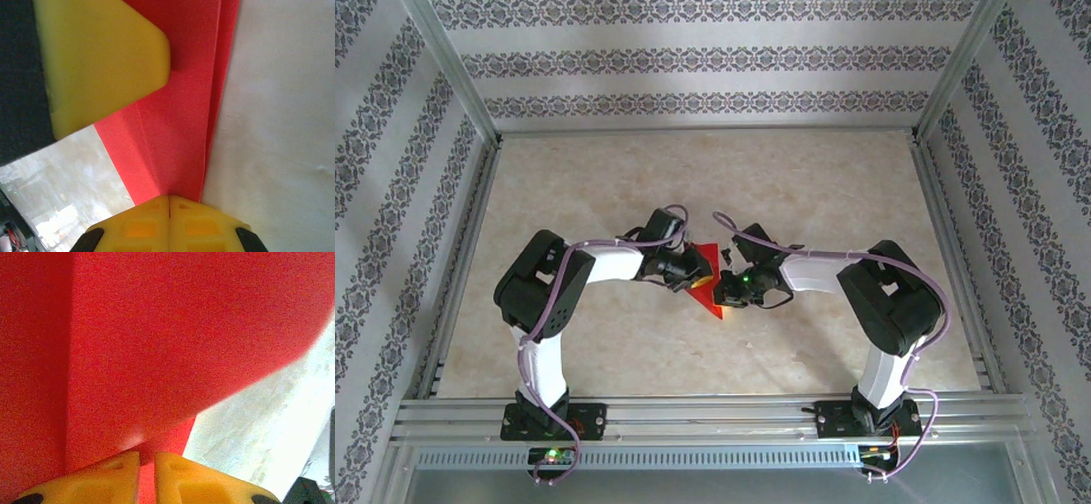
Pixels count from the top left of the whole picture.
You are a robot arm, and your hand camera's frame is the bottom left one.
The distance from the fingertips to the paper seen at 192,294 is 2 in.
